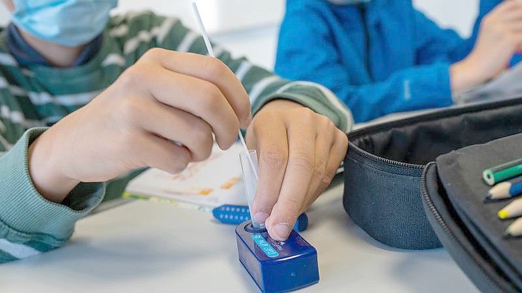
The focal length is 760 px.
Any idea how wide the plastic test tube @ (250, 179) is? In cm, please. 1.1 cm
